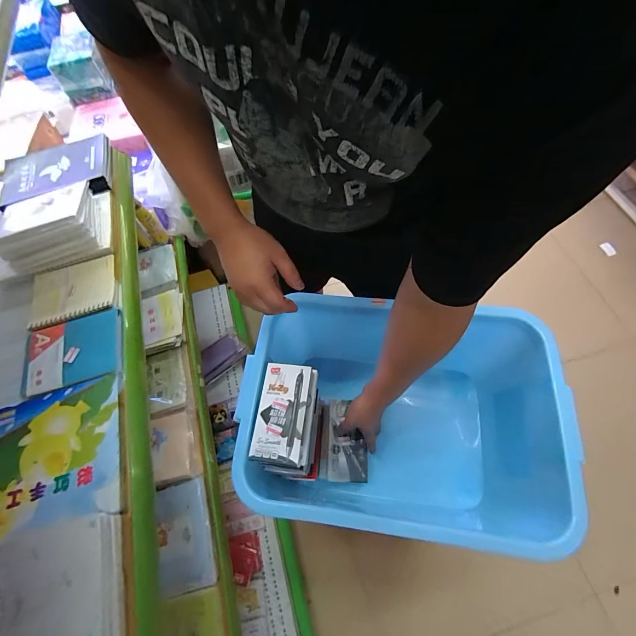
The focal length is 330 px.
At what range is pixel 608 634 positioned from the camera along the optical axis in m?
1.081

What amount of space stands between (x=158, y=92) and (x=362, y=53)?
278mm

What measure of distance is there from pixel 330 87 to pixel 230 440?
0.970 m

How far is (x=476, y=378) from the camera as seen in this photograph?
0.729 metres

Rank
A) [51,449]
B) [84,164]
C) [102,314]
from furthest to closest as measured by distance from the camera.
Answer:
[84,164] → [102,314] → [51,449]

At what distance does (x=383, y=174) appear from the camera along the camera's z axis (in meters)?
0.276

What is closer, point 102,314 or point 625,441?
point 102,314

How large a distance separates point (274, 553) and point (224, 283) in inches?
34.76

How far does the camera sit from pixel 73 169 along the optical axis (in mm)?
658

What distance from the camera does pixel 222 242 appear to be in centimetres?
42.1

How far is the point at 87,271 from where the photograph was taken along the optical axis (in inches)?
22.85

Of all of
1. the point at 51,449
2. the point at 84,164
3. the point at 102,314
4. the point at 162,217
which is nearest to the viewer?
the point at 51,449

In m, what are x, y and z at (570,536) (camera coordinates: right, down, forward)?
(0.309, 0.267, 0.409)

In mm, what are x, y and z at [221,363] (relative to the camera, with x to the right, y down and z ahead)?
(-318, 149, 1107)

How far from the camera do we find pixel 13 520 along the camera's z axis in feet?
1.363

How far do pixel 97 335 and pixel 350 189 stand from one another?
1.443 feet

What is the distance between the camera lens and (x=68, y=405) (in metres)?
0.477

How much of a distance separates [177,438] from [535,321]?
2.291 feet

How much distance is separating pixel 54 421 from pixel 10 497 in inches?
3.90

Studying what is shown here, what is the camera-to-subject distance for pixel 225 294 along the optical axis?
1258 mm

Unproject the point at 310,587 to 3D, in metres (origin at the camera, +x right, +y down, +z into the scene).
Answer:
(-0.021, 0.780, 0.970)

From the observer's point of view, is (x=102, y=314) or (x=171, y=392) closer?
(x=102, y=314)
